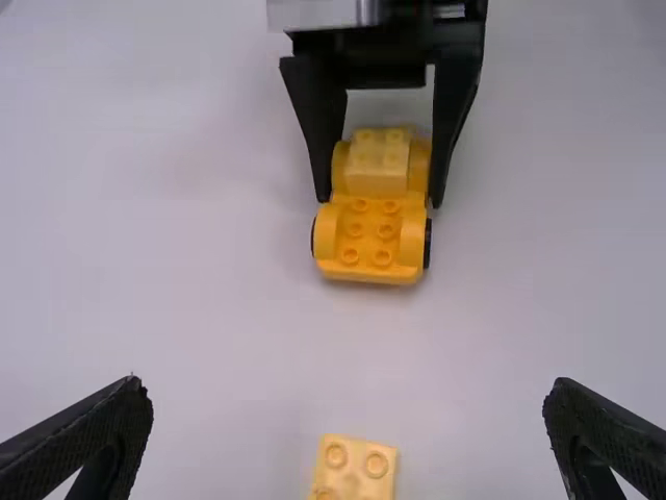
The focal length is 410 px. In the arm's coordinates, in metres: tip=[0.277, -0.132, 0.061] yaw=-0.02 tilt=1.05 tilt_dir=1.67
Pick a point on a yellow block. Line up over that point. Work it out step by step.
Yellow block: pixel (355, 468)
Going straight down, the gripper lands at: (384, 451)
Offset right in the picture ≈ -0.013 m
Offset up in the picture ≈ -0.006 m
Picture right, in the arm's axes = (cos(yaw), sin(yaw)) = (cos(-0.02), sin(-0.02)) = (1.000, -0.020)
Picture up, in the arm's axes = (-sin(yaw), cos(yaw)) = (0.020, 1.000)
Move = offset right × picture right + offset up × picture up = -0.013 × (1.000, -0.020) + (-0.006) × (0.020, 1.000) = (-0.013, -0.006) m
New position = tip + move = (0.277, -0.132) + (-0.013, -0.006) = (0.264, -0.138) m
Distance to move = √((-0.013)² + (-0.006)²) = 0.014 m
Lined up before the move (within 0.02 m)? 0.014 < 0.02, so yes
